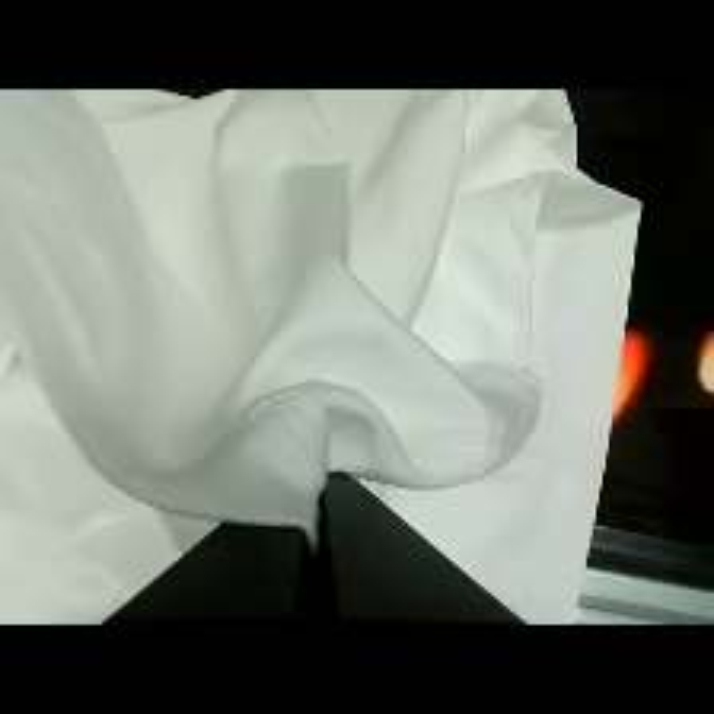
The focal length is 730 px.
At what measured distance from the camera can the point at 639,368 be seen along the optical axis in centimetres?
34.0

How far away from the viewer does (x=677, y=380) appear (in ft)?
1.119

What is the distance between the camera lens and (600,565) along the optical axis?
37.1 centimetres

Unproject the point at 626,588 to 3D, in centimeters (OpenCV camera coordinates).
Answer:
(16.1, 9.8, 37.3)

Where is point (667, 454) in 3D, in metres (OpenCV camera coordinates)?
(0.172, 0.028, 0.351)

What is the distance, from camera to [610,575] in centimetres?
37.2

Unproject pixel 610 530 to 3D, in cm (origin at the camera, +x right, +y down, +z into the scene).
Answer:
(15.0, 6.7, 36.5)

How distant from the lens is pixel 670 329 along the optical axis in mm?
335

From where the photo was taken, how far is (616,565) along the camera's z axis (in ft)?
1.214

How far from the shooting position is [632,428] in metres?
0.349

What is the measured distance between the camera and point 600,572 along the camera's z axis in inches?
14.62

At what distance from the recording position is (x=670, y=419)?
347 millimetres
